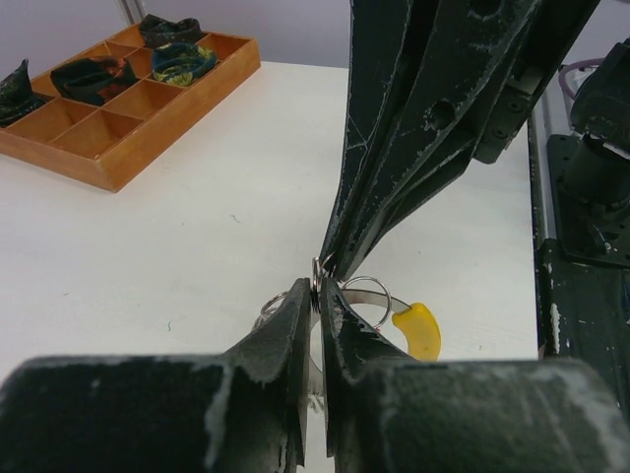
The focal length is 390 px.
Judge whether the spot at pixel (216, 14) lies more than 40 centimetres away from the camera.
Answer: Yes.
